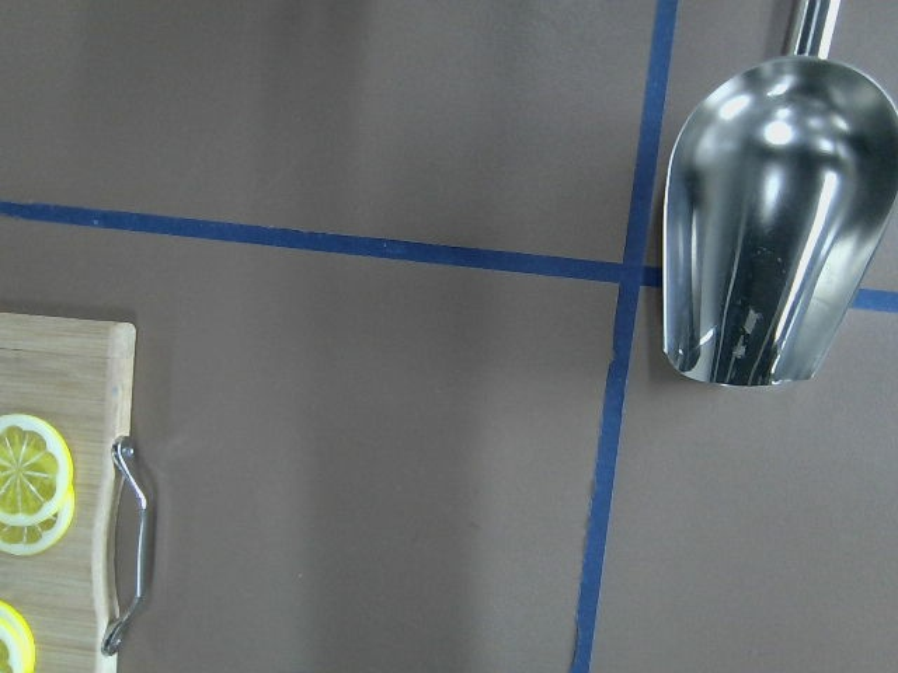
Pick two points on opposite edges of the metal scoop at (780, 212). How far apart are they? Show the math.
True span: about 14.4 cm
Endpoints: (780, 56), (780, 383)
Span in the image = 383 - 56 = 327 px
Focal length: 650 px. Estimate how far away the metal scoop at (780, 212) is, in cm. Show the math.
Distance from the camera = focal length * true span / span in the image = 650 * 14.4 / 327 = 28.6 cm
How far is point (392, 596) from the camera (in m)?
0.346
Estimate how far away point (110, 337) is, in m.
0.342
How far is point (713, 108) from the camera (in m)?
0.291
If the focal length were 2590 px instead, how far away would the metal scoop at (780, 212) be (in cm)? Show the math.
Distance from the camera = focal length * true span / span in the image = 2590 * 14.4 / 327 = 114.1 cm
